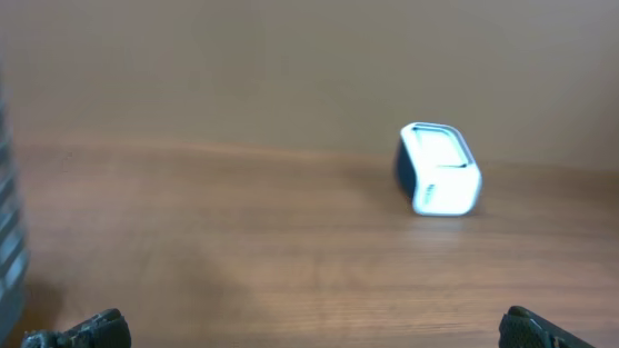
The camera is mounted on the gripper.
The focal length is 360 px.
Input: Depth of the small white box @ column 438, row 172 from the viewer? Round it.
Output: Around 0.47 meters
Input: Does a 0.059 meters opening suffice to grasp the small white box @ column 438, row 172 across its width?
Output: No
